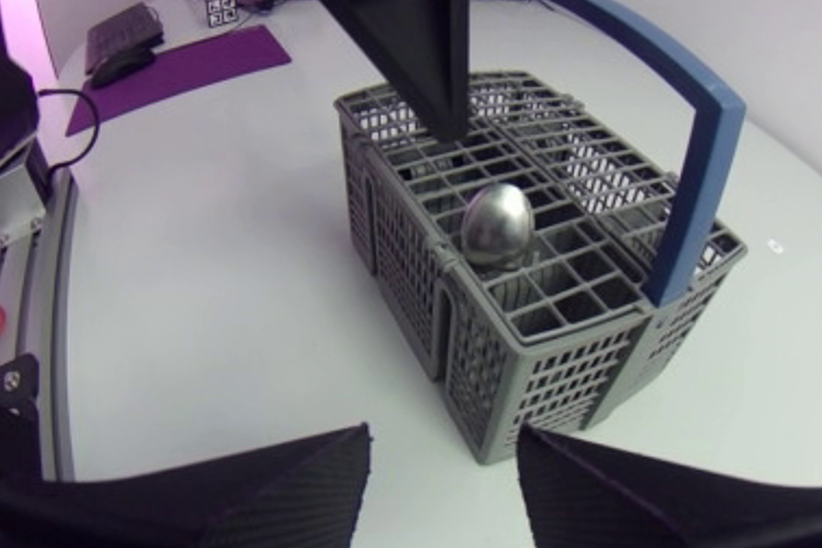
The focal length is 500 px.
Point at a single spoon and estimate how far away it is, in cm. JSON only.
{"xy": [496, 220], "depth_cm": 18.7}
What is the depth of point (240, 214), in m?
0.399
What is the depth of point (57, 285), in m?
0.310
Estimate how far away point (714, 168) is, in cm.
14.6
